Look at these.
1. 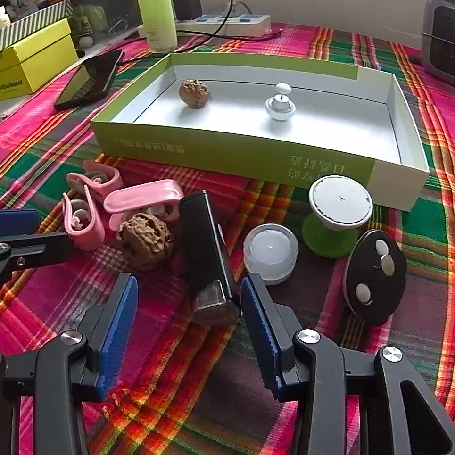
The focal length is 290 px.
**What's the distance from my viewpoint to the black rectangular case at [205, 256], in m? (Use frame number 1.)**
0.13

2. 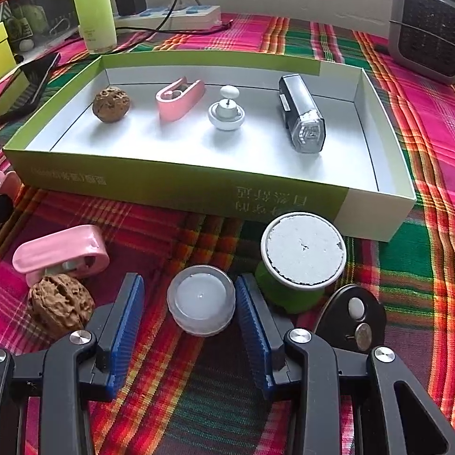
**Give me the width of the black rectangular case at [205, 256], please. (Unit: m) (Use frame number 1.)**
0.02

